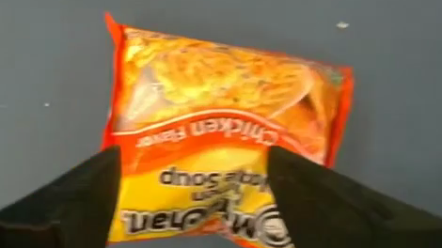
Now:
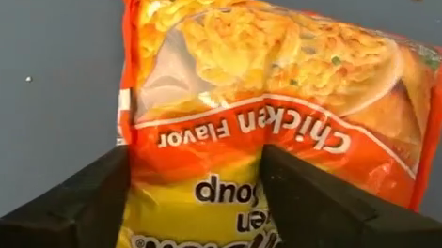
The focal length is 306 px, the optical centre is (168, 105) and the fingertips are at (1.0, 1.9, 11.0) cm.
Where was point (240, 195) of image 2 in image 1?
[194, 180]
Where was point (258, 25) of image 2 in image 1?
[205, 62]
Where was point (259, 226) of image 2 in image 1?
[211, 196]
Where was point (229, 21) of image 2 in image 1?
[185, 59]
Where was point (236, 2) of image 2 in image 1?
[191, 44]
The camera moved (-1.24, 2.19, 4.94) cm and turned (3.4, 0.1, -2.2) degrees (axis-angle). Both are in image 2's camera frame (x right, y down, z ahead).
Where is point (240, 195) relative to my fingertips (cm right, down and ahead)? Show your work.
In image 1: (194, 180)
Lens distortion: small
Corrected for the turn = (194, 180) rotated by (-3.4, -0.1, 2.2) degrees = (191, 200)
Disparity in x = 191 - 240 = -49 px
Pixels from centre = 191 - 168 = 23 px
Depth = (focal length * move right - pixels from centre * move ahead) / disparity = (306 * (-1.24) - 23 * 4.94) / (-49) = (-379.44 - 113.62) / (-49) = -493.06 / (-49) = 10.1 cm
Right of the camera = (x - centre x) * depth / focal length = (240 - 168) * 10.1 / 306 = 2.4 cm
Down from the camera = (y - centre y) * depth / focal length = (195 - 105) * 10.1 / 306 = 3.0 cm
From the fingertips = (right, down, depth) - fingertips = (2.4, 3.0, 10.1) - (1.0, 1.9, 11.0) = (1.4, 1.1, -0.9) cm
Between the fingers? yes
